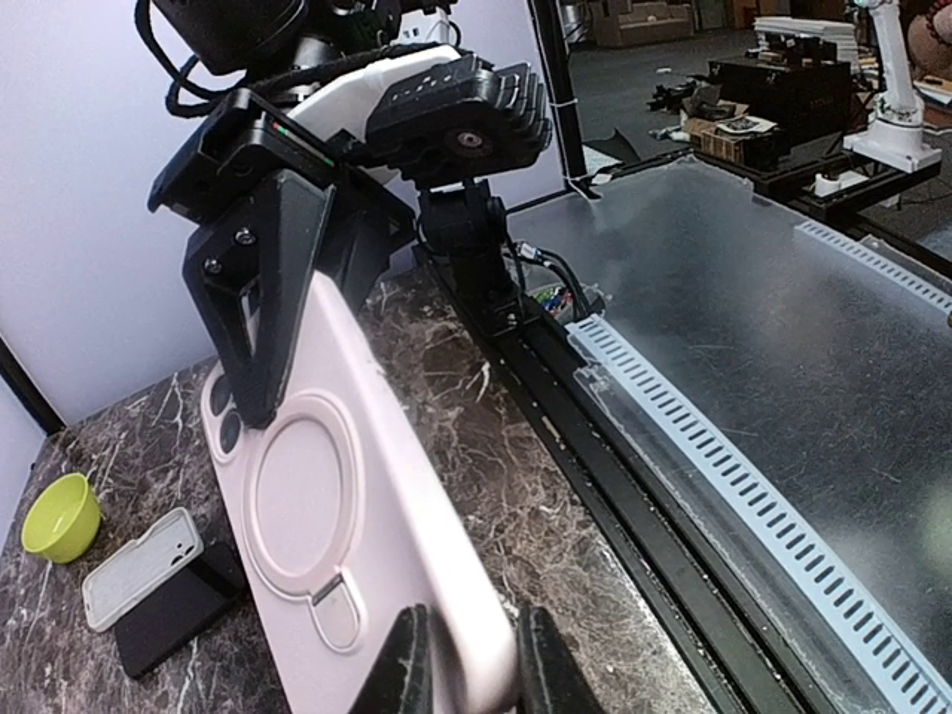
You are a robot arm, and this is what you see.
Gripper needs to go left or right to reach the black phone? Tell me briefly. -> My answer: left.
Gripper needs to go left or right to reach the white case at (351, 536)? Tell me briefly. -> My answer: left.
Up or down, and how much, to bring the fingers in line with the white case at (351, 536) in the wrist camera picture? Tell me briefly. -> Around 2 mm up, I think.
